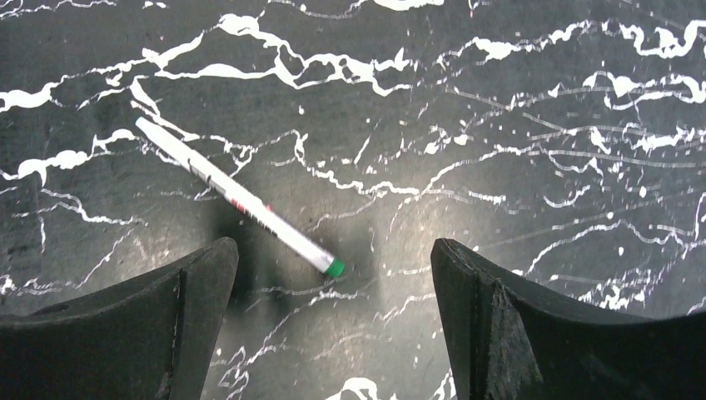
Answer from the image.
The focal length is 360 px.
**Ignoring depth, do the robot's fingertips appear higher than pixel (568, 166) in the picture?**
no

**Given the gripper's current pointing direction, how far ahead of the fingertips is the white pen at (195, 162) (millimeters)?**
53 mm

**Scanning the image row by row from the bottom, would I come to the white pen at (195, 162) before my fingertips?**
no

